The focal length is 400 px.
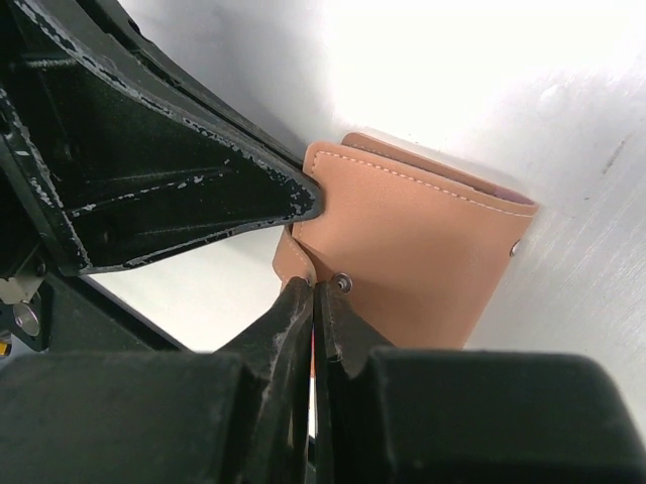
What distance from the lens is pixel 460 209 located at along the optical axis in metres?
0.131

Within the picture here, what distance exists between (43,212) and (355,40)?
11.7 centimetres

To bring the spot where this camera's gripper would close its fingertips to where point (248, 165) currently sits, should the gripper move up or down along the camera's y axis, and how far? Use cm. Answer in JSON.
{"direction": "up", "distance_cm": 4.3}

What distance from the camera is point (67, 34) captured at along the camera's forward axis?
95 mm

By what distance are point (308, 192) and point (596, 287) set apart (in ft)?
0.346

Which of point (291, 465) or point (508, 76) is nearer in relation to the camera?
point (291, 465)

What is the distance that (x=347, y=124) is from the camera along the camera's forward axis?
0.154m

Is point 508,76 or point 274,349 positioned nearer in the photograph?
point 274,349

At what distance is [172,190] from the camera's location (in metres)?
0.130

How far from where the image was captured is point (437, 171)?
0.473ft

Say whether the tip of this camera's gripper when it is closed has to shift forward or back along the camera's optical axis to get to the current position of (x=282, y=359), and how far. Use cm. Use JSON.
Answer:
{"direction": "back", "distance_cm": 7.6}

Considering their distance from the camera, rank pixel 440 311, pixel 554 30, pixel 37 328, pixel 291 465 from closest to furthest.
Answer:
pixel 291 465, pixel 554 30, pixel 440 311, pixel 37 328

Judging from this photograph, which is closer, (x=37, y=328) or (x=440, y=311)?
(x=440, y=311)

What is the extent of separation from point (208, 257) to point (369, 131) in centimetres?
11.0

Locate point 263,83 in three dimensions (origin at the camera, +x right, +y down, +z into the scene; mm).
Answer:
(-23, -64, 163)

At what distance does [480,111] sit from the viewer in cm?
13.3

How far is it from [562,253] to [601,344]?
0.122 ft

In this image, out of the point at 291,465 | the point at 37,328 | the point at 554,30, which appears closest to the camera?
the point at 291,465

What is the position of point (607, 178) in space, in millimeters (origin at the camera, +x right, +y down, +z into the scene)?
(91, -19, 125)

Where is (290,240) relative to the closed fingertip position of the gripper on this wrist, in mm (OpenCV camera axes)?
(-9, -18, 7)

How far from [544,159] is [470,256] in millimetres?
40

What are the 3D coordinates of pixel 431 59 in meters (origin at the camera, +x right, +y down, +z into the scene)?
(0.038, -0.061, 0.134)

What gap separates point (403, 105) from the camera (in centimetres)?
14.3

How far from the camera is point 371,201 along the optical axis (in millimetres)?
141

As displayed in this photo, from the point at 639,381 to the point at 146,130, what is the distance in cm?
18.6

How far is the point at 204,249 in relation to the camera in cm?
20.9

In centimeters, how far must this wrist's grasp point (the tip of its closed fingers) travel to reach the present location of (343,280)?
1.3
